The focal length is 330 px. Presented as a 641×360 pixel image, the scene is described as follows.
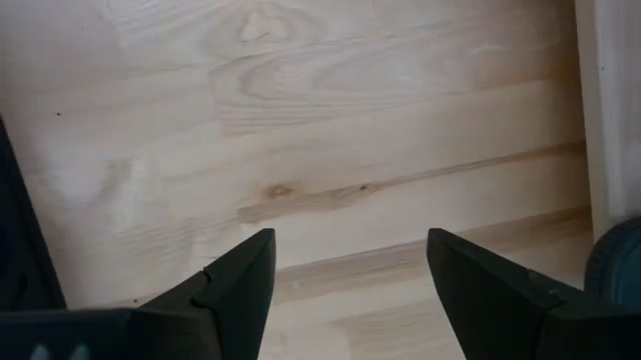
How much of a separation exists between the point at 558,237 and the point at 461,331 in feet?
0.661

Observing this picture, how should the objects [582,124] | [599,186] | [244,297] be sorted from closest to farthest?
[244,297]
[599,186]
[582,124]

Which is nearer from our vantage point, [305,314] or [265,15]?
[265,15]

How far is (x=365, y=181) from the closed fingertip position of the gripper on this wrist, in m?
0.111

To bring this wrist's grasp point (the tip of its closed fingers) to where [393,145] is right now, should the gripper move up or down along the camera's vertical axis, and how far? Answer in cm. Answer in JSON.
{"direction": "up", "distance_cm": 4.4}

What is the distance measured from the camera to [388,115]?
21.2 cm

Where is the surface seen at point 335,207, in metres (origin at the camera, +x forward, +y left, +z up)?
(0.218, -0.008, -0.016)

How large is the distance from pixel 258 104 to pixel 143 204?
0.322 feet

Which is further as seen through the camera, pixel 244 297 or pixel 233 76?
pixel 233 76

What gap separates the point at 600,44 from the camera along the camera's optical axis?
0.562 feet

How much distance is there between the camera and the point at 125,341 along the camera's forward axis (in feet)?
0.118

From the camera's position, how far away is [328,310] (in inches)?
8.96

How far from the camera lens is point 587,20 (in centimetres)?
17.4

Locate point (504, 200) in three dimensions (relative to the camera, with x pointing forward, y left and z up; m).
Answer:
(0.228, -0.128, -0.012)

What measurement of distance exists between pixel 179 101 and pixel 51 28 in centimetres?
8.1

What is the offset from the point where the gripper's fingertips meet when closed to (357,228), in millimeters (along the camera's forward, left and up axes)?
(112, -13, -12)

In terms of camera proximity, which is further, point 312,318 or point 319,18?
point 312,318

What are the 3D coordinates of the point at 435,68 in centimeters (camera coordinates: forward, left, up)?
(21.0, -7.3, 7.5)

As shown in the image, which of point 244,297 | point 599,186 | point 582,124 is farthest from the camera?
point 582,124

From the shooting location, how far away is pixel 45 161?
0.650 feet

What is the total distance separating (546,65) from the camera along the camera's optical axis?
0.707 ft

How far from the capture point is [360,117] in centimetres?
21.1

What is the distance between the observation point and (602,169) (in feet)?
0.605

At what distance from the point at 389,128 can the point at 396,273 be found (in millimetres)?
101

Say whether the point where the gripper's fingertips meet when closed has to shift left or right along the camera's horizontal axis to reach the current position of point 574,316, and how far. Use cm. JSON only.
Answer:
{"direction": "right", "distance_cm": 3.2}

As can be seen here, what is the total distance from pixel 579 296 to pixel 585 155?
0.218m

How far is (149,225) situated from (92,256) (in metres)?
0.043
